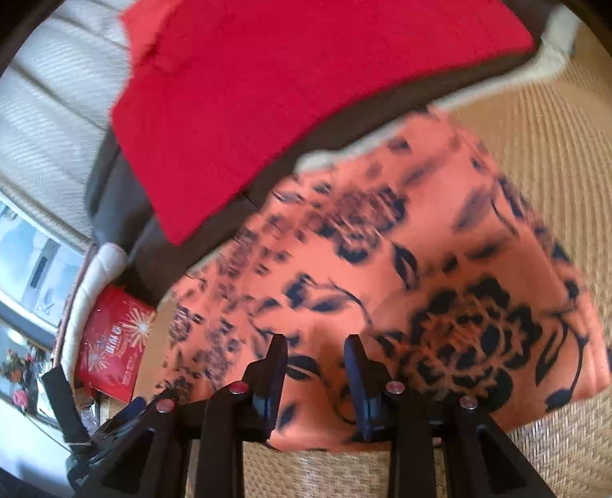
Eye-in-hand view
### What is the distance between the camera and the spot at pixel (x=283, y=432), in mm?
118

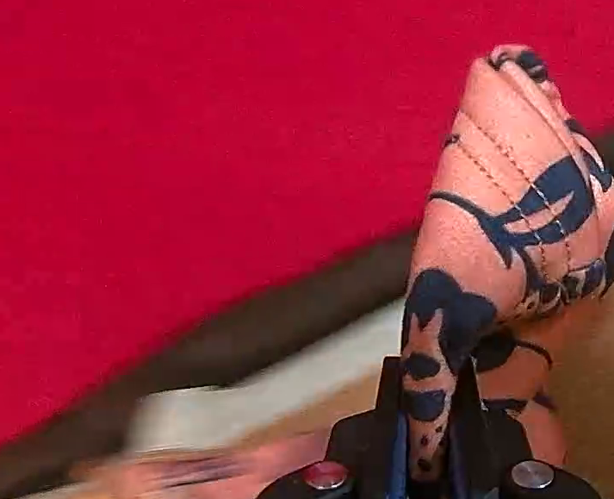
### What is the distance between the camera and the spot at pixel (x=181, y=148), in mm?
371

